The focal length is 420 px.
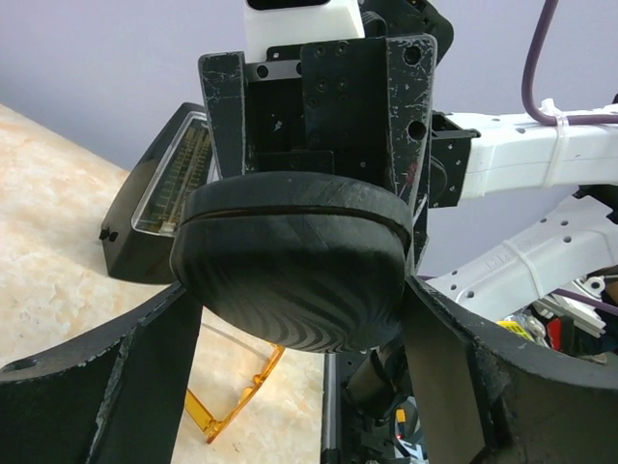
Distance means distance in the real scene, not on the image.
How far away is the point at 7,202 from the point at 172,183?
198 mm

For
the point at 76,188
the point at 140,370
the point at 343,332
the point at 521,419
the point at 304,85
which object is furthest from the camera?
the point at 76,188

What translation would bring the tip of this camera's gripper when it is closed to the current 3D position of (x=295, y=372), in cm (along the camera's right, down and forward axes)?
(-1.2, 14.7, 34.3)

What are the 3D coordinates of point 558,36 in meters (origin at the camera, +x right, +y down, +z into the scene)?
(0.346, -0.272, 0.583)

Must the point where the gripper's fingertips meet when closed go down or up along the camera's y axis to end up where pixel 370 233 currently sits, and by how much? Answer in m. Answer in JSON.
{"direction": "up", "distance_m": 0.019}

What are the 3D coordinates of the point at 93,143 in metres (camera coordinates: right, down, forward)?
(-0.367, -0.150, 0.697)

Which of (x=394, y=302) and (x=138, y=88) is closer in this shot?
(x=394, y=302)

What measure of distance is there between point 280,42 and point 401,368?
34.0 cm

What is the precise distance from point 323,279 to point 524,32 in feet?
2.114

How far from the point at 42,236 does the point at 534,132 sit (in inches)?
19.32

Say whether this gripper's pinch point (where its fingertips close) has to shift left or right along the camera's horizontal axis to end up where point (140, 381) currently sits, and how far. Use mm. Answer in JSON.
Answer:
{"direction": "left", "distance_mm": 34}

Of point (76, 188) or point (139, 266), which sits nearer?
point (139, 266)

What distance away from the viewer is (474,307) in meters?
0.407

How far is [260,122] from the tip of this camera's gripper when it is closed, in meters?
0.109

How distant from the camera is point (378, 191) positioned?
98 mm

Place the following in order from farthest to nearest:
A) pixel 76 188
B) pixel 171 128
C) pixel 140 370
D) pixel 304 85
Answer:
1. pixel 76 188
2. pixel 171 128
3. pixel 304 85
4. pixel 140 370

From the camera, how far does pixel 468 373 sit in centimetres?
8.7

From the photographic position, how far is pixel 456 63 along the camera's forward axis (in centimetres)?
61.0

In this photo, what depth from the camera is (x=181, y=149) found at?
0.434 metres

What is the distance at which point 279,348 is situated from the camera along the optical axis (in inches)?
18.25

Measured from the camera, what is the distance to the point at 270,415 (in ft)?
1.388

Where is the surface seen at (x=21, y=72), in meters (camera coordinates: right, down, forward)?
(-0.464, -0.256, 0.655)

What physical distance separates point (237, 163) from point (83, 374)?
0.134 metres

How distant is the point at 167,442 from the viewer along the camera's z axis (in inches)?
4.36

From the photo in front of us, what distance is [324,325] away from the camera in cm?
10.7

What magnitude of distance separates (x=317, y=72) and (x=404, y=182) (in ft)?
0.231

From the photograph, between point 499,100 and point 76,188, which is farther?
point 499,100
